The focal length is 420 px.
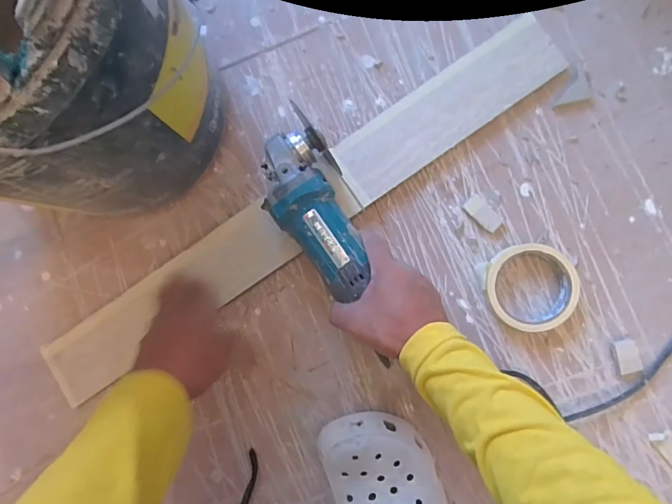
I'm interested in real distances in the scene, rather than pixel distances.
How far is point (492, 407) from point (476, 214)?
0.238 meters

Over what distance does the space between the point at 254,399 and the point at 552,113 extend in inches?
19.21

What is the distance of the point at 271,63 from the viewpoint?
531 mm

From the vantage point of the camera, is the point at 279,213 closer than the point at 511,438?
No

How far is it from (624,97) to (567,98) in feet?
0.212

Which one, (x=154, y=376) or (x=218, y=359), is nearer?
(x=154, y=376)

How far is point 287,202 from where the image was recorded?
16.85 inches

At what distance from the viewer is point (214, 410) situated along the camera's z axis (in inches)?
19.89

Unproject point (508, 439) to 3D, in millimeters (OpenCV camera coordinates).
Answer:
(124, 135, 307)

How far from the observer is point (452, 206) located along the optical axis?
50.3 centimetres

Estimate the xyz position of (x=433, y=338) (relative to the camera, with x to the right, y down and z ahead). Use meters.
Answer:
(0.084, 0.075, 0.369)

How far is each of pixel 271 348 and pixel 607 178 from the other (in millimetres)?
441

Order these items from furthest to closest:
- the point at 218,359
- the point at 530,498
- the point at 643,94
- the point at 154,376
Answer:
the point at 643,94, the point at 218,359, the point at 154,376, the point at 530,498

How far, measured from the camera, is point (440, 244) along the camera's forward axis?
50.2cm

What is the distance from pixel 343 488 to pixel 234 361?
186 millimetres

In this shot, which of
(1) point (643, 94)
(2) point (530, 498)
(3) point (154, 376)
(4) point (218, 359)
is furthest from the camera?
(1) point (643, 94)

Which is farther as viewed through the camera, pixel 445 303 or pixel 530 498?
pixel 445 303

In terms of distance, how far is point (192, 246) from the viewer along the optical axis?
0.507m

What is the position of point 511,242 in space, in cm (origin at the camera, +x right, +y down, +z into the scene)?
(20.4, -1.1, 49.3)

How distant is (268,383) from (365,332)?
0.584 feet

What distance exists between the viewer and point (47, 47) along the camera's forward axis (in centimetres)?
22.1

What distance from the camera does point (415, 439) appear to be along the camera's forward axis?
469 millimetres

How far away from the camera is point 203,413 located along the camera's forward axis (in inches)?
19.87
